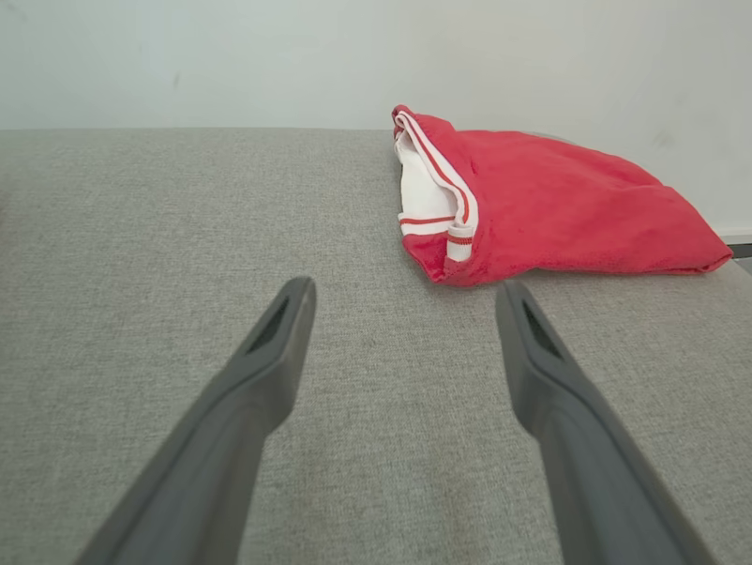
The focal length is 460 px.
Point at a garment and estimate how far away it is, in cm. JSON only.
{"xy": [526, 202], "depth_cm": 28.1}
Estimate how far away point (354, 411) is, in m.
0.187
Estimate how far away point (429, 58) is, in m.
0.606
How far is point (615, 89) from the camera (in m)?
0.678
